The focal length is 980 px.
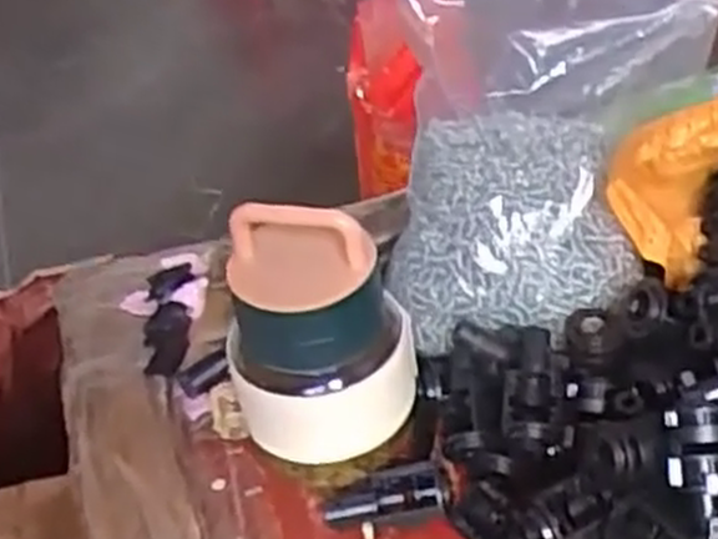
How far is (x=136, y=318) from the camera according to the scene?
1.750 ft

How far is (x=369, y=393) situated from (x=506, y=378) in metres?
0.062

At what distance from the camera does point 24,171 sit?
2.370 meters

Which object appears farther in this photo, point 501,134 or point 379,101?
point 379,101

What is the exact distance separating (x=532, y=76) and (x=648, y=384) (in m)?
0.177

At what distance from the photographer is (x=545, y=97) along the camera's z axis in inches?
19.01

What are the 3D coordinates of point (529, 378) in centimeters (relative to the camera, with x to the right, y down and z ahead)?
(7.7, 4.9, 43.5)

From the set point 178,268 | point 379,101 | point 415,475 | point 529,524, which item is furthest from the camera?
point 379,101

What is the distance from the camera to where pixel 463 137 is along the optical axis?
19.22 inches

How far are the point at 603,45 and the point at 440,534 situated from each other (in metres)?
0.249

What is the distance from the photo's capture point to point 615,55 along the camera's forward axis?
47.3cm

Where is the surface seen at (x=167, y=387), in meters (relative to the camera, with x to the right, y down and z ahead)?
(-0.091, 0.057, 0.497)

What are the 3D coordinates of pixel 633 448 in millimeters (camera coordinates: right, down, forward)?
(106, 69, 369)

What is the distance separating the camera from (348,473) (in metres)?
0.444

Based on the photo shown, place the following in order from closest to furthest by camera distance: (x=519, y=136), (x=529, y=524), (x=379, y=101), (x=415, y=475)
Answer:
(x=529, y=524)
(x=415, y=475)
(x=519, y=136)
(x=379, y=101)

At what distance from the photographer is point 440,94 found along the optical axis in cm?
48.6

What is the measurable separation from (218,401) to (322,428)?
88 mm

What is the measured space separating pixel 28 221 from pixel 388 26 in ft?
5.307

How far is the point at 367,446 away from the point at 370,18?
1.850 feet

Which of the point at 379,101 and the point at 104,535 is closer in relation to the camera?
the point at 104,535

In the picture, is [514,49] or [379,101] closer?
[514,49]

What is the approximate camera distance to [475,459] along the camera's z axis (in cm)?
42.3

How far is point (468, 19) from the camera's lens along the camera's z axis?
475 millimetres
